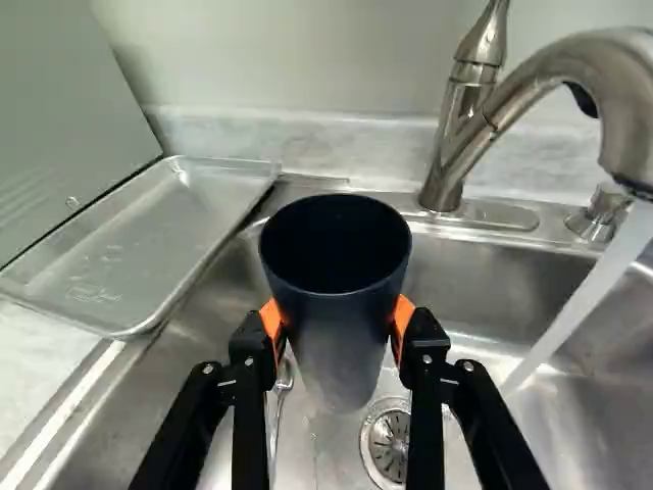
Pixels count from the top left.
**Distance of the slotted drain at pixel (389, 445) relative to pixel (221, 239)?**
roughly 14.2 in

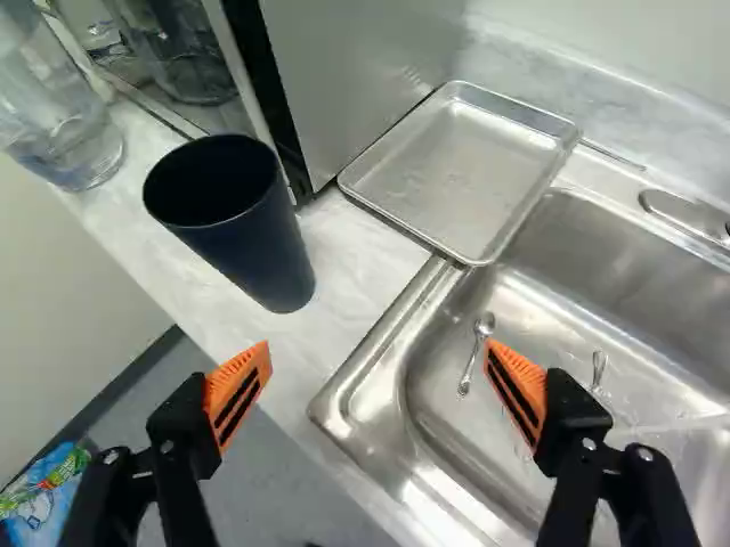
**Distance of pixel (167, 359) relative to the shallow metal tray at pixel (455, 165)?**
roughly 51.3 in

